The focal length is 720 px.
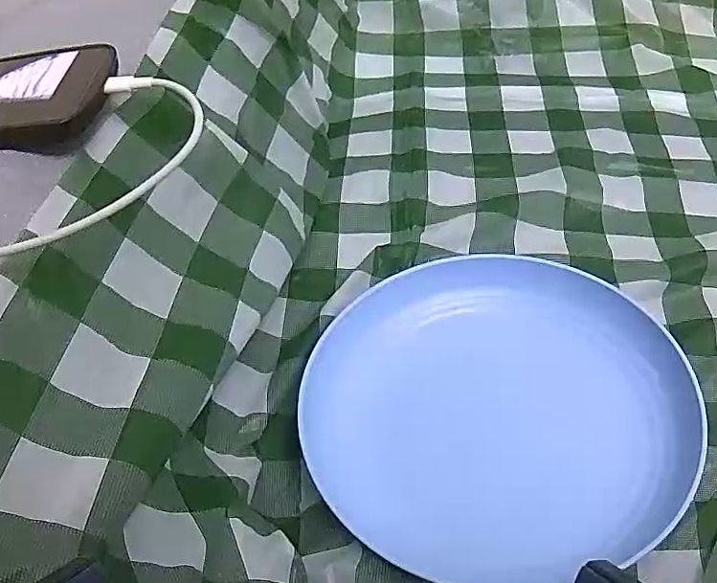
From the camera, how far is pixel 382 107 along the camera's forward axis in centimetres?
56.6

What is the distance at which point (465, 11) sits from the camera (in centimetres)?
60.7

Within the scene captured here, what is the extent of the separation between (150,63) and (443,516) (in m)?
0.29

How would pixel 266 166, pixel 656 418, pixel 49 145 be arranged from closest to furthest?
pixel 49 145
pixel 656 418
pixel 266 166

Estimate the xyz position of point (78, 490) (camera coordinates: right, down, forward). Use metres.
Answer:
(-0.092, 0.063, 0.213)

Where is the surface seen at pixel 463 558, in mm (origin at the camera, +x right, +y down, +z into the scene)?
(47, 116, 296)

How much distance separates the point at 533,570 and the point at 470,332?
139 millimetres

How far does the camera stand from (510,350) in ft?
1.24

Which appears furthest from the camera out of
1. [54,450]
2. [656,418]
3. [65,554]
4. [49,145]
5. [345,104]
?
[345,104]

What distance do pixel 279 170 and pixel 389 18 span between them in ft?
0.85

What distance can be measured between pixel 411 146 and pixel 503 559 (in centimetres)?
31.8

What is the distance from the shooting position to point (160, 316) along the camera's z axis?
302mm

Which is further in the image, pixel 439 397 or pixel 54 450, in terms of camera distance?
pixel 439 397

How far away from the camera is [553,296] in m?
0.39

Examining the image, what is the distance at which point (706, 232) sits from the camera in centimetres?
43.9

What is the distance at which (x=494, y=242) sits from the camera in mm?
441

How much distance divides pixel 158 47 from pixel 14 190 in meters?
0.15

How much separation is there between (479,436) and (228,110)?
243mm

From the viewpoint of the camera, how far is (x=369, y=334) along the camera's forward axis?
1.251 ft

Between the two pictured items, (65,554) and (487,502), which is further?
(487,502)

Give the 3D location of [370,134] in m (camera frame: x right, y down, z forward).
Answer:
(0.010, -0.121, 0.541)

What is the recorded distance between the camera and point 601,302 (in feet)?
1.25

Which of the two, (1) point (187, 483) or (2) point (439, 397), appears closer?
(1) point (187, 483)
